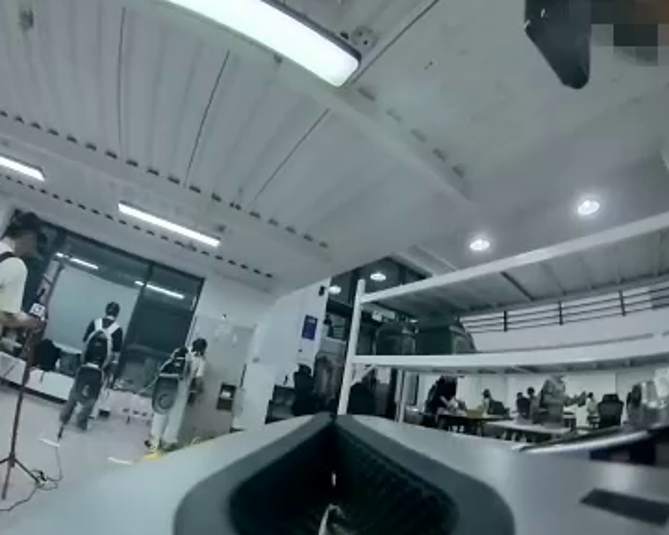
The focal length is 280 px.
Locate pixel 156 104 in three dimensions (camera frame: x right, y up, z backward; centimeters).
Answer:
(-134.9, 127.1, -177.0)

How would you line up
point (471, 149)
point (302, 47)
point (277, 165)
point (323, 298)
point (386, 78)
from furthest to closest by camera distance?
point (323, 298)
point (277, 165)
point (471, 149)
point (386, 78)
point (302, 47)

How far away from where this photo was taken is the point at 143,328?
12.402 feet

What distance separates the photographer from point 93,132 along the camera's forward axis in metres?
2.005

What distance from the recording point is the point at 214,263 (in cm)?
452.3

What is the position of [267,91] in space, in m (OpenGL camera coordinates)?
(-0.432, 1.170, -1.665)

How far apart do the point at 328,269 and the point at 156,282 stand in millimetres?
2846

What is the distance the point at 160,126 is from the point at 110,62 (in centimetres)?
66.0

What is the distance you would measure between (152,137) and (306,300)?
12.685ft

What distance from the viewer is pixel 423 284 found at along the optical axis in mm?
1571

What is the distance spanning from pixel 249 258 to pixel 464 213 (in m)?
3.272

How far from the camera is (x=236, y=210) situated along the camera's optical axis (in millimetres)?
3022

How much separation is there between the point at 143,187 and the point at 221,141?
3.630 ft

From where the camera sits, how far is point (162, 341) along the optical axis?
387.7 cm

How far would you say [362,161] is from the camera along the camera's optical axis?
2.172 meters

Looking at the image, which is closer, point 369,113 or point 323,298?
point 369,113

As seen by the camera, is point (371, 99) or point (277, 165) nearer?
point (371, 99)

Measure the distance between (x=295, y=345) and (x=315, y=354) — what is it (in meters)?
0.481

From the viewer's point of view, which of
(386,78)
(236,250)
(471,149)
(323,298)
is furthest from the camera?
(323,298)

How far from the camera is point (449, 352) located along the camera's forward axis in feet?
4.714

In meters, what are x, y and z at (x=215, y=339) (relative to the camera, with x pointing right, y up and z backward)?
(-1.755, -1.066, -3.865)

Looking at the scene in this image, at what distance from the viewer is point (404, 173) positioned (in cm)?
220.9

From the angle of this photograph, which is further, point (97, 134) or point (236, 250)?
point (236, 250)
